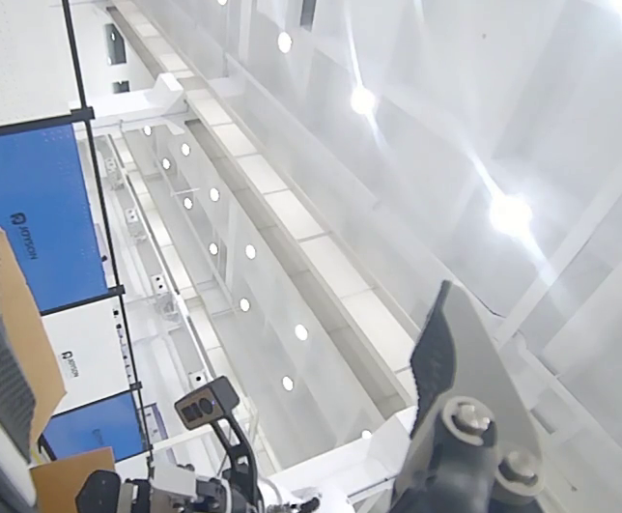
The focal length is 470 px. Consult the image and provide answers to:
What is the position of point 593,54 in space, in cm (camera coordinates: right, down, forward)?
(302.4, -218.7, 555.4)

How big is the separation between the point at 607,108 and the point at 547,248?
1.860 meters

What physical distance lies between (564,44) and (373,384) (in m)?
5.259

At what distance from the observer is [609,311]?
6.306 metres

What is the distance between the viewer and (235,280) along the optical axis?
9592 mm

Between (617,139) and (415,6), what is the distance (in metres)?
3.149

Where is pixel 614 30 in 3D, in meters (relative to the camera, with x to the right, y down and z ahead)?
(3.126, -2.347, 5.313)

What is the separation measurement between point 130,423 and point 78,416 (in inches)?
26.74

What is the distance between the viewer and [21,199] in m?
2.454

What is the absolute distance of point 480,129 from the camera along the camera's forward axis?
6.816 meters

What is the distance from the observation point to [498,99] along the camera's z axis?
6.502 metres

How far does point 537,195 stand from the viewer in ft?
21.637

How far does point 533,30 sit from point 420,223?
3.107 metres

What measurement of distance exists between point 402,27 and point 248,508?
7.740 metres

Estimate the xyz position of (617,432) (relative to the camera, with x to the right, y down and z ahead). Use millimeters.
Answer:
(3891, 2264, 6585)

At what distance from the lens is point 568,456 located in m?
7.059

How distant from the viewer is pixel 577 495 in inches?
274.67

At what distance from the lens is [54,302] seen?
3.124 metres
